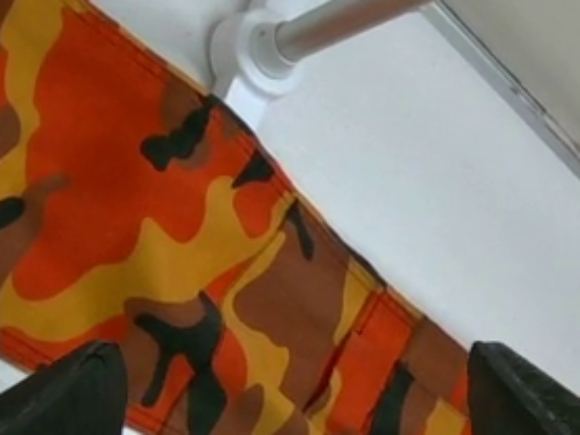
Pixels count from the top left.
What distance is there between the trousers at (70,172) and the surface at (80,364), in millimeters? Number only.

337

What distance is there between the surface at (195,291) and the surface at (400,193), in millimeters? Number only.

207

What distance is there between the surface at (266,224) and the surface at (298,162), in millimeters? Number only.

66

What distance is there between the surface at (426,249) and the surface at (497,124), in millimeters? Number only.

150

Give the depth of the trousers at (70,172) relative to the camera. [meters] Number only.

0.449

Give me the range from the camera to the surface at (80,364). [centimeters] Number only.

12.6

